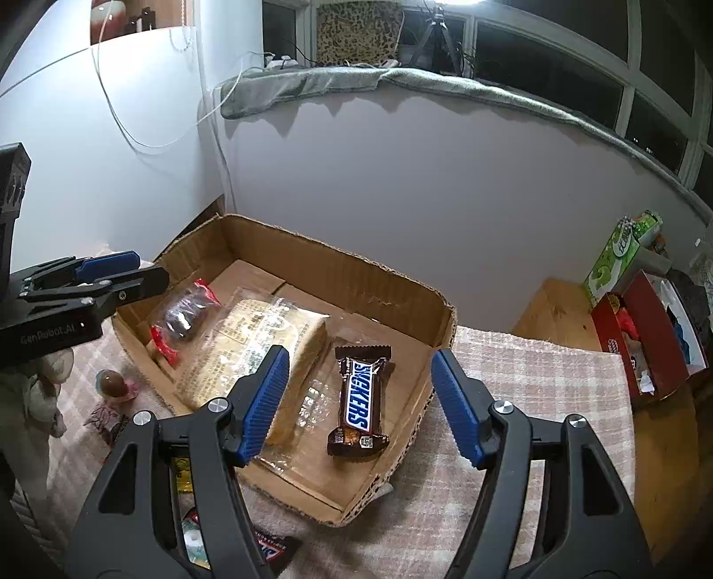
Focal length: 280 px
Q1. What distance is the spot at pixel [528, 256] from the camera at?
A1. 62.5 cm

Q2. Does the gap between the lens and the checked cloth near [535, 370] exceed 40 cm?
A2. no

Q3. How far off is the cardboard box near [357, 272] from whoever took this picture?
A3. 22.6 cm

